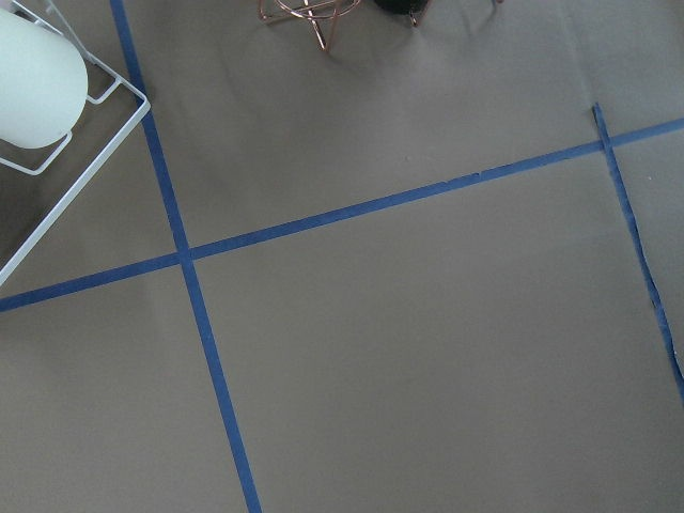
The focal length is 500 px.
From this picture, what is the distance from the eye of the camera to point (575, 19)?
1.580 feet

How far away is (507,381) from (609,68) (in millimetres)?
319

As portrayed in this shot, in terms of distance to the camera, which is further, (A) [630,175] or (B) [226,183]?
(A) [630,175]

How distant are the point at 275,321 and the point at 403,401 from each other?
13.0cm

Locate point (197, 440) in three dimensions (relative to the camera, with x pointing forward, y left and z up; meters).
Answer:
(0.397, 0.116, -0.146)

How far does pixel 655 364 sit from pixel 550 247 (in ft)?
0.49

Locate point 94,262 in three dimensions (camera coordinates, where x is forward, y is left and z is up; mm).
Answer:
(396, 197, -3)

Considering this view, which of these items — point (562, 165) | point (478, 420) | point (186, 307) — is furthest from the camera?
point (562, 165)

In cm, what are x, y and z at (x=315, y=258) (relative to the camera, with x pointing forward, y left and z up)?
(42.3, 2.2, 0.0)

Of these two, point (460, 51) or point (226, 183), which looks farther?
point (460, 51)

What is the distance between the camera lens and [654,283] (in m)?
0.47

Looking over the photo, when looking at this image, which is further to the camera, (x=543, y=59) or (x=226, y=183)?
(x=543, y=59)

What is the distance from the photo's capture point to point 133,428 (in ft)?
1.28

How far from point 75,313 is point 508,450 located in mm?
380

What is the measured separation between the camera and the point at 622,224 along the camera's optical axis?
47.2 cm

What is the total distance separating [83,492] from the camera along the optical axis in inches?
14.98

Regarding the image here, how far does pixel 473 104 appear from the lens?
45.8 cm

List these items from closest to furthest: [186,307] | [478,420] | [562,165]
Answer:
[186,307] < [478,420] < [562,165]

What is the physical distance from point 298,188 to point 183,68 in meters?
0.14

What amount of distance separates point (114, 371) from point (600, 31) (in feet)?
1.78

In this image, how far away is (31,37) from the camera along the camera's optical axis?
0.934 feet

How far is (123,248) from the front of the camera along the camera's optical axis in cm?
40.0

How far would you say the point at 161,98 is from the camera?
0.41 meters
